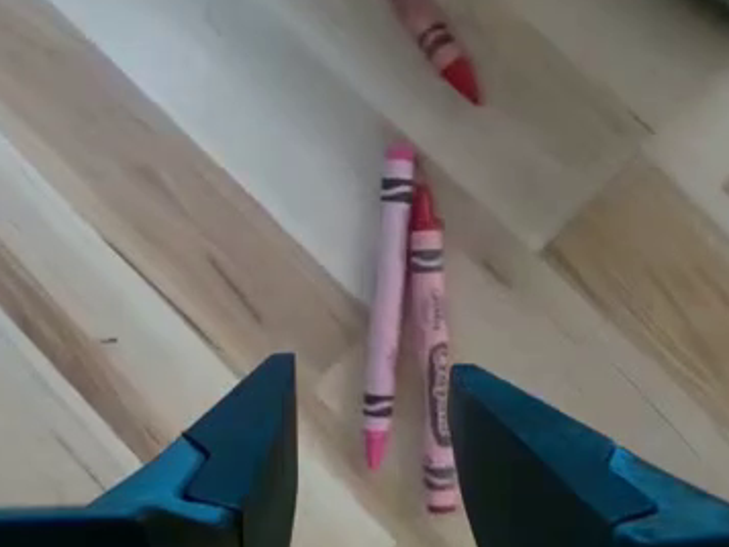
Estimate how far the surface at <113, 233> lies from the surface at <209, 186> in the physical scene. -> Approx. 1.4 inches
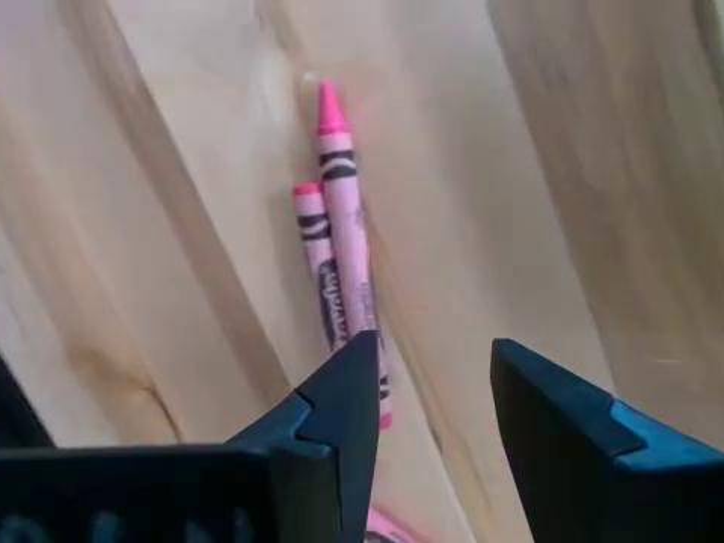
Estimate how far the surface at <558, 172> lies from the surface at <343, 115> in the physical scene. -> Approx. 2.2 inches
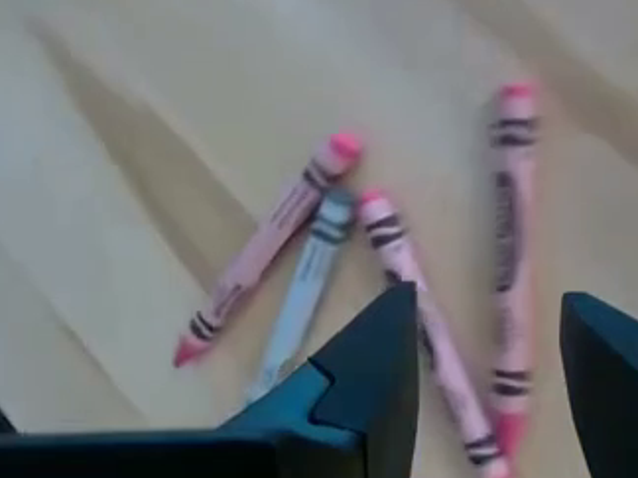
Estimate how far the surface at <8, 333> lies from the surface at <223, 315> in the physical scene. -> Approx. 3.9 inches
